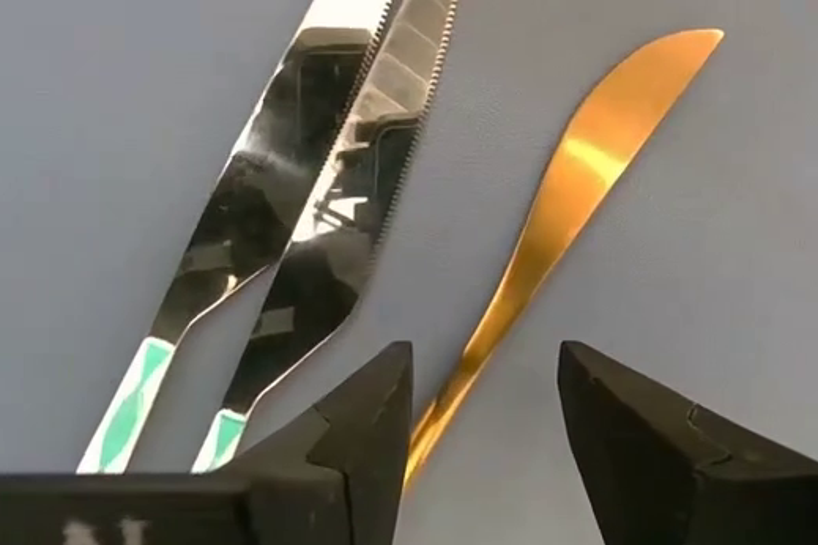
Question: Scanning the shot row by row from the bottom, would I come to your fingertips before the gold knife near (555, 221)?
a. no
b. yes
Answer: b

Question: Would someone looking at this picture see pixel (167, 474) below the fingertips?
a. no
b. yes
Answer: b

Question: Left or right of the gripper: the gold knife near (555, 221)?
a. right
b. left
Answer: a

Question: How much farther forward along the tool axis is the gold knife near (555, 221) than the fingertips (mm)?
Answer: 15mm

